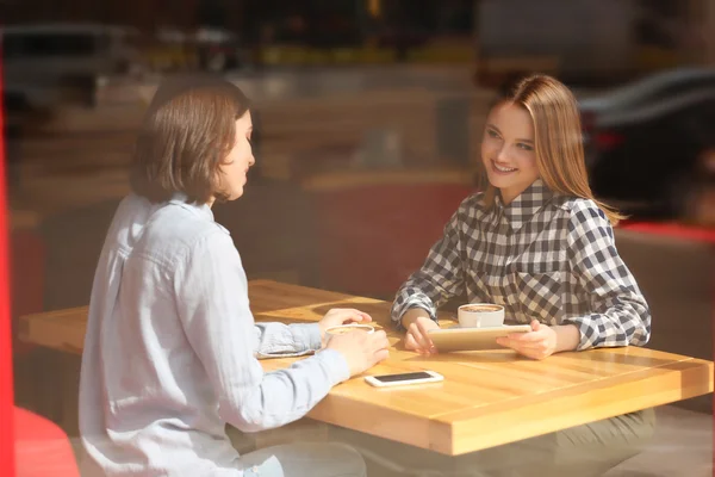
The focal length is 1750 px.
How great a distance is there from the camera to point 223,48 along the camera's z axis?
13.5 feet

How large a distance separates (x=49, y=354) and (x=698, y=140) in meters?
1.94

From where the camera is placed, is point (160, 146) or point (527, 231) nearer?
point (160, 146)

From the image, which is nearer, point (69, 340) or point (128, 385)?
point (128, 385)

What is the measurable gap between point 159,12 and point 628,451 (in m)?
1.59

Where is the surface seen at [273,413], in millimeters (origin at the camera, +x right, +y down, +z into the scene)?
(-158, 328, 3296)

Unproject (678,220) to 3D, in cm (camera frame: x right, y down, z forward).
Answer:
(91, -5, 499)

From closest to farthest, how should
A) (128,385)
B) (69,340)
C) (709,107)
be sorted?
(128,385) < (69,340) < (709,107)

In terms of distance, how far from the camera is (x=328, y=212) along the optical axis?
5058mm

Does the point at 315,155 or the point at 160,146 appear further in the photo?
the point at 315,155

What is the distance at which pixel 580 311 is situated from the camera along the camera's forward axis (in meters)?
4.28

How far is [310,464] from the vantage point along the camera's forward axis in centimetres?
370

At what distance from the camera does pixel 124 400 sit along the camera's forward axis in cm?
341

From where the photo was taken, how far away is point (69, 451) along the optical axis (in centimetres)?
372

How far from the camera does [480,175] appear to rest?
15.7ft

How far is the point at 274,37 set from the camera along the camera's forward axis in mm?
4265

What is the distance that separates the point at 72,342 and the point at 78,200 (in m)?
0.33

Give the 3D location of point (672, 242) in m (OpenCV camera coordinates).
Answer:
(0.90, 0.01, 5.03)

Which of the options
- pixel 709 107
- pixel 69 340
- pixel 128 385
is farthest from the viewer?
pixel 709 107

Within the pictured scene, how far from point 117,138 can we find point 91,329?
538mm

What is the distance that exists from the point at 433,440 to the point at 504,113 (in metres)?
1.49

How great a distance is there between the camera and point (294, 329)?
12.9ft

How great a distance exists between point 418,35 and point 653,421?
1.18 m
